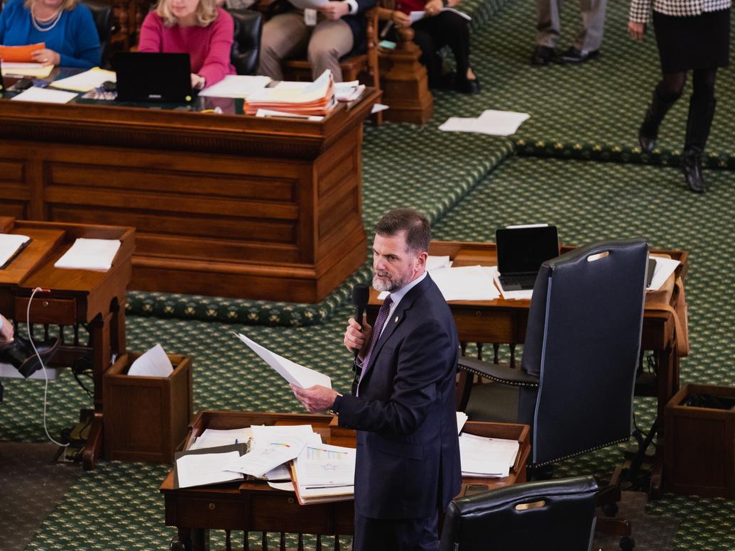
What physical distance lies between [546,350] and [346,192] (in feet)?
18.0

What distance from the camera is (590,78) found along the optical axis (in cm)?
2123

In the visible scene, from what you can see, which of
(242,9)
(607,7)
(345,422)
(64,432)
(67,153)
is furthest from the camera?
(607,7)

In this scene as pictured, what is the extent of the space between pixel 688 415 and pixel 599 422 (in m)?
0.88

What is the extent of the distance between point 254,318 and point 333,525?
19.7 ft

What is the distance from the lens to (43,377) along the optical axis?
12266 mm

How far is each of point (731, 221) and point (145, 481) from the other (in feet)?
21.3

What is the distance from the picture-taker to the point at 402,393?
7754 millimetres

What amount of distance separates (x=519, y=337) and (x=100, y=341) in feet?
6.02

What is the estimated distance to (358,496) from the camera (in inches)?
317

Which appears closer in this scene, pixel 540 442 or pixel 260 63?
pixel 540 442

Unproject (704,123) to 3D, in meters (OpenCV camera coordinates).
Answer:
(2.00, -0.91, 17.16)

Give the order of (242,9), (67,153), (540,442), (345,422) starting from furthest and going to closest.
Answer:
1. (242,9)
2. (67,153)
3. (540,442)
4. (345,422)

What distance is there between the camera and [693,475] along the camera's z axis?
11.1m

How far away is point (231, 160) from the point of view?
14.2 meters

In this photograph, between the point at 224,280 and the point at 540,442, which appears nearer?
the point at 540,442

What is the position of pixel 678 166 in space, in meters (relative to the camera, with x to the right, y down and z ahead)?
(2.03, -0.71, 18.80)

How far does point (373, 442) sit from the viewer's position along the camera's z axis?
7.98m

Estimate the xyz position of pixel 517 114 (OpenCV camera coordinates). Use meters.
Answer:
(1.04, -1.12, 20.09)

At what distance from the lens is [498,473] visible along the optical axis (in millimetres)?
8593

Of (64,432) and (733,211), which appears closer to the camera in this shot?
(64,432)

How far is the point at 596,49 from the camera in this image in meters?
21.8

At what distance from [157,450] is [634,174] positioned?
7491mm
